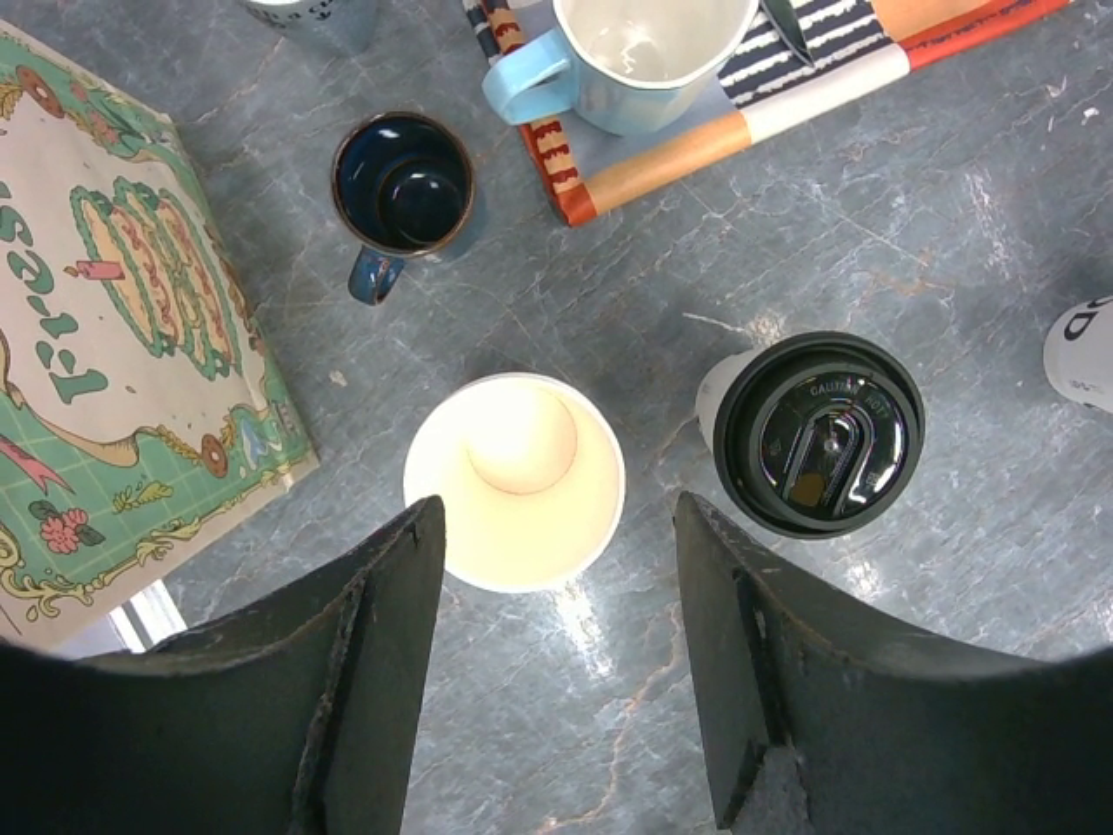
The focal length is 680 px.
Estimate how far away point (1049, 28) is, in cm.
37.6
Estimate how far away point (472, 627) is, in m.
0.41
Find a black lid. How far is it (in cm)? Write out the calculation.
Location: (821, 418)
Edges: (715, 434), (922, 434)
Apparent size = 922 - 715 = 207 px
Physical size ≈ 8.3 cm
Distance from the camera = focal length · physical size / apparent size = 680 · 8.3 / 207 = 27.3 cm
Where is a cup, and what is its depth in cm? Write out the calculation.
Location: (628, 91)
Edges: (493, 67), (720, 67)
Apparent size = 720 - 493 = 227 px
Physical size ≈ 9.1 cm
Distance from the camera = focal length · physical size / apparent size = 680 · 9.1 / 227 = 27.3 cm
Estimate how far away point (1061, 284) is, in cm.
39.6
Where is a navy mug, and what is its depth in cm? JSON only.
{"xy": [404, 174], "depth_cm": 35.8}
